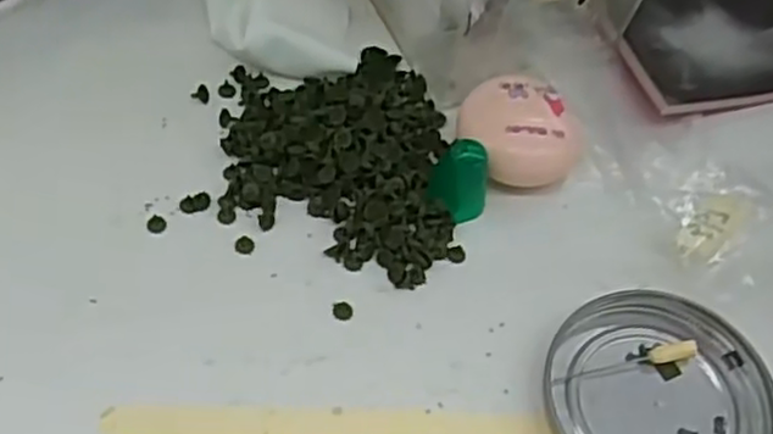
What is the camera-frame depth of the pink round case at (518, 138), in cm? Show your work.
Opposite edges: (456, 131), (578, 132)
True size parallel to the image plane ≈ 4.8 cm
Size in the image = √((578 - 456)² + (132 - 131)²) = 122 px
Focal length ≈ 820 px
Distance = focal length × true size / size in the image = 820 × 4.8 / 122 = 32.3 cm
